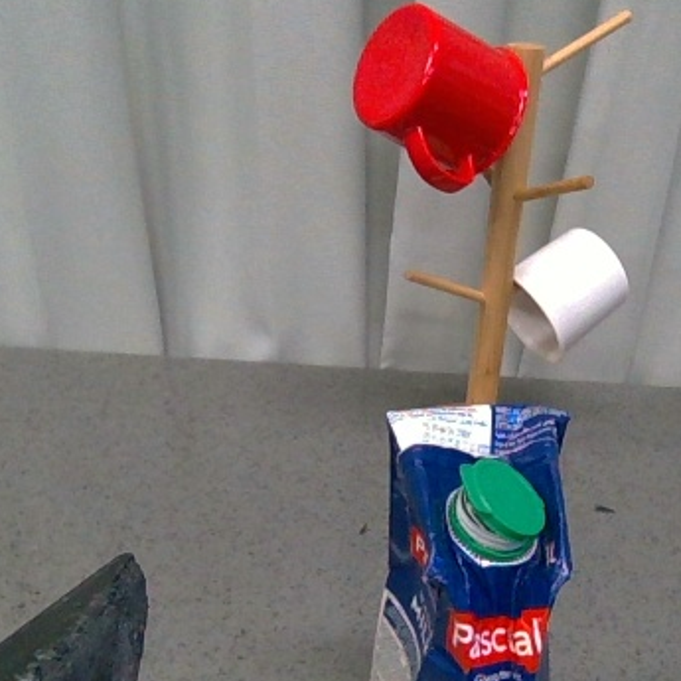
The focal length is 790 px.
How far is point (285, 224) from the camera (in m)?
0.641
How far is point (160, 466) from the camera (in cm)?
57.6
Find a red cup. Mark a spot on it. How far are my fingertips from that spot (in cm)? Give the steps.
Where the fingertips would meet: pixel (476, 584), depth ~ 10.2 cm
Red cup: pixel (443, 91), depth ~ 40.3 cm
Ahead = object depth - fingertip depth = 40.3 - 10.2 = 30.1 cm
Right of the fingertips ~ 1.4 cm
Down from the fingertips ~ -19.8 cm
Distance = sqrt(ahead**2 + right**2 + down**2) = sqrt(30.1**2 + 1.4**2 + (-19.8)**2) = 36.1 cm
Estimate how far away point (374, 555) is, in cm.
50.9
